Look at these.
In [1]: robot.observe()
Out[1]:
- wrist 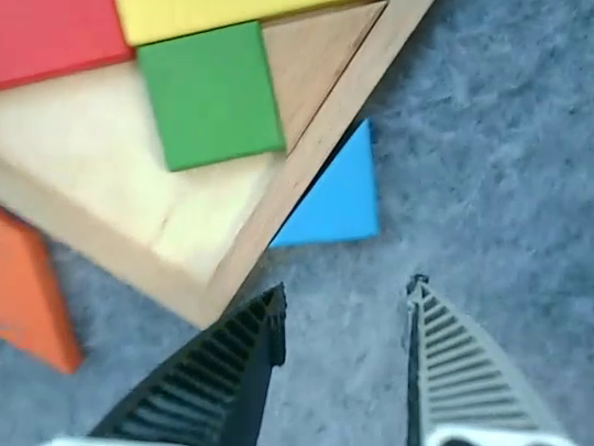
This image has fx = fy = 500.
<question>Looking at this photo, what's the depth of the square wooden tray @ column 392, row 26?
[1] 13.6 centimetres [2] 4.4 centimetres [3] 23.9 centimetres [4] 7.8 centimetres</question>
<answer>1</answer>
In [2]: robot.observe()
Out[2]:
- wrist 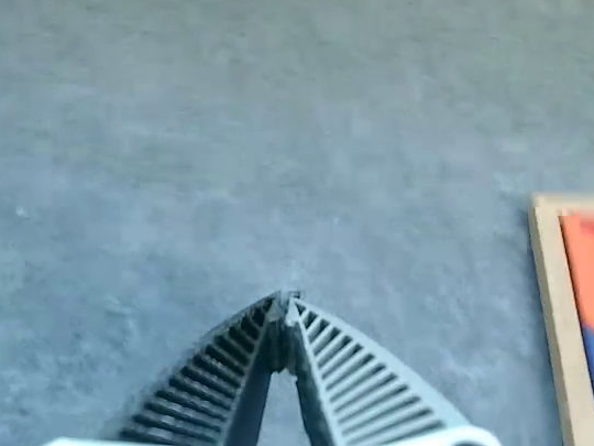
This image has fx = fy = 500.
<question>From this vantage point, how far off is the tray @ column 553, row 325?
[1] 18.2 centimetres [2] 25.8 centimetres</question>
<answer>1</answer>
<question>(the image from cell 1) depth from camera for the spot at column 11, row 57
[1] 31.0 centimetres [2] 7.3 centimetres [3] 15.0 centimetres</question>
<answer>3</answer>
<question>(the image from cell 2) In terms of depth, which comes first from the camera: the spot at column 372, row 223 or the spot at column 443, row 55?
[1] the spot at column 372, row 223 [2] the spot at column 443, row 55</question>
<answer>1</answer>
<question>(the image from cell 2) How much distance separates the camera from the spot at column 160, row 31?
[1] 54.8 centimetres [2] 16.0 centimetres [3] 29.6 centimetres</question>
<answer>3</answer>
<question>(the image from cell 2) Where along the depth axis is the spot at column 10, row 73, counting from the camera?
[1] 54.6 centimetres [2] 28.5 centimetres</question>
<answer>2</answer>
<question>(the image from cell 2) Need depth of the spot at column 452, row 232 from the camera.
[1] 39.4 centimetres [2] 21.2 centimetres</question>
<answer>2</answer>
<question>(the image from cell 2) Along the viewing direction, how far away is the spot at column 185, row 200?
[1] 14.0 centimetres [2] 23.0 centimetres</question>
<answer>2</answer>
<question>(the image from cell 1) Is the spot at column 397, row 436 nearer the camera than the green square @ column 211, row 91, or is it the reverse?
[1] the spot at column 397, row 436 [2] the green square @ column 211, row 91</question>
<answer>2</answer>
